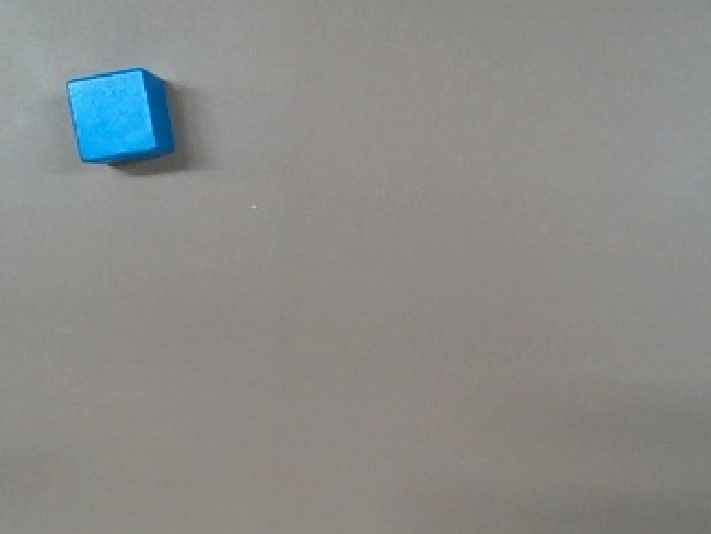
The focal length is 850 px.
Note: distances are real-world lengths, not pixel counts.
The spot at pixel (567, 294) from the spot at pixel (309, 90), distance? Answer in a sentence. The straight-line distance between the spot at pixel (567, 294) and the spot at pixel (309, 90) is 21.5 centimeters.
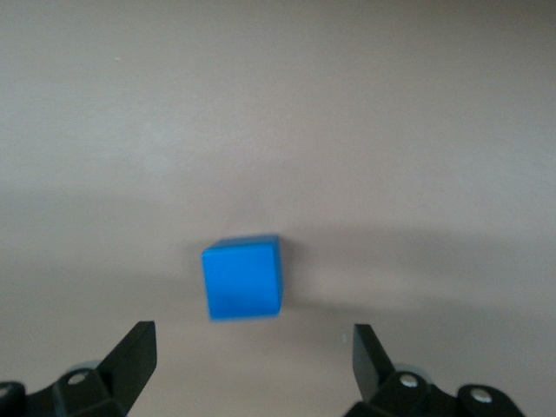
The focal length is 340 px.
The spot at pixel (35, 250) from the spot at pixel (256, 79), distance? Answer in a sentence. The straight-line distance between the spot at pixel (35, 250) and the spot at pixel (256, 79) is 23.6 centimeters.
